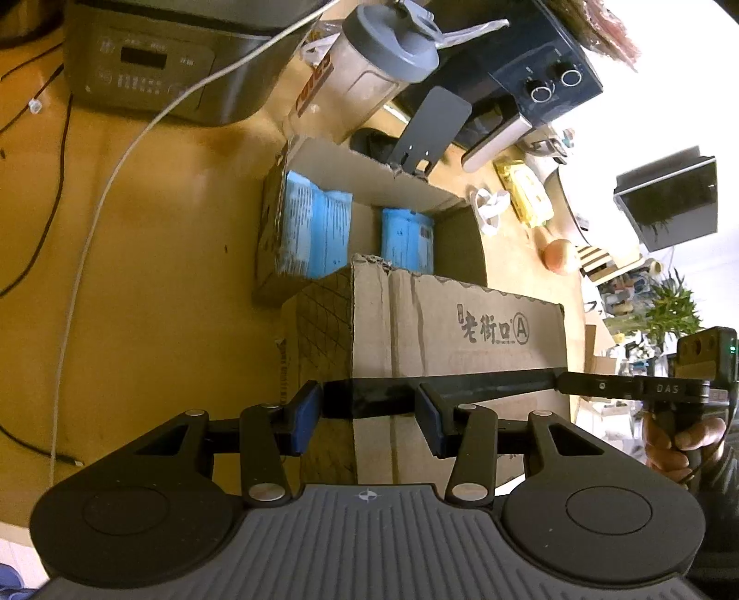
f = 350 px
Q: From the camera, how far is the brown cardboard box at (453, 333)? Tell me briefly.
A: Around 17.9 cm.
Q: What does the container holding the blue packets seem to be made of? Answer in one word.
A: Cardboard
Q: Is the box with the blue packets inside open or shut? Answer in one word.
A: Open
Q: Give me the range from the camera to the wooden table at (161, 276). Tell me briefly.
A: 24.8 cm.
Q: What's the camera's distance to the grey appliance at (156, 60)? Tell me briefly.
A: About 16.5 cm from the camera.
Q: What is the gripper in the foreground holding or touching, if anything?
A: Its fingers are at the near side of a cardboard box with dark printed characters on it.
